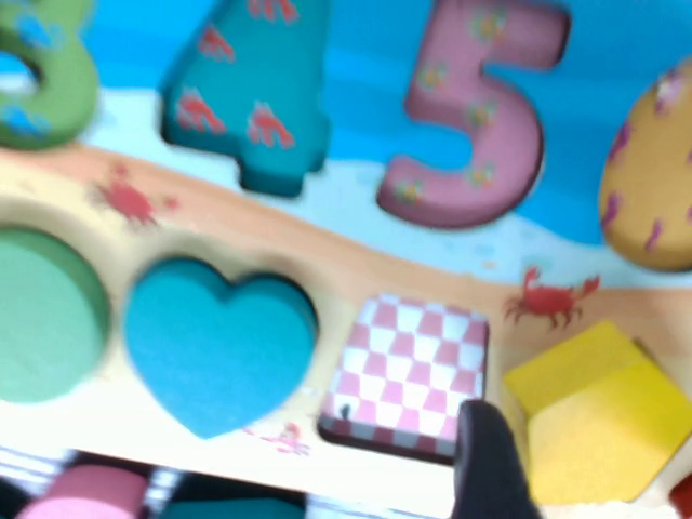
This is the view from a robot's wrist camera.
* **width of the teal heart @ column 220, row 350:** 3.2 cm
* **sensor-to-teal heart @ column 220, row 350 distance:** 11.4 cm
